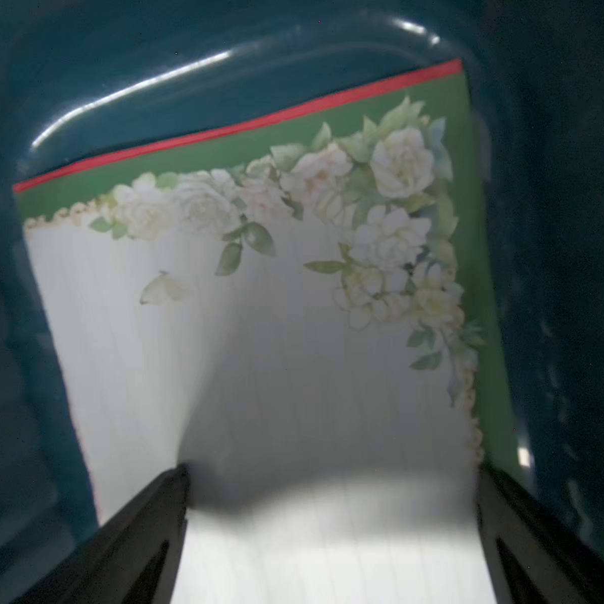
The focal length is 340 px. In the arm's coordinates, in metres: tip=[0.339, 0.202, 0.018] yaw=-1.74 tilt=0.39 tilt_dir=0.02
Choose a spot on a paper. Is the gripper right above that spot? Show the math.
Paper: at (262, 262)
Going straight down, the gripper lands at: (338, 489)
Offset right in the image ≈ -0.020 m
Offset up in the image ≈ 0.058 m
Image right, in the arm's axes = (cos(yaw), sin(yaw)) = (cos(-1.74), sin(-1.74)) = (-0.168, -0.986)
Image up, in the arm's axes = (-sin(yaw), cos(yaw)) = (0.986, -0.168)
Move = offset right * image right + offset up * image up = -0.020 * (-0.168, -0.986) + 0.058 * (0.986, -0.168) = (0.061, 0.010) m
Target = tip + move = (0.339, 0.202) + (0.061, 0.010) = (0.400, 0.212) m
Length of the move = sqrt(0.061^2 + 0.010^2) = 0.062 m
Lined up (within 0.02 m)? 0.062 >= 0.02, so no
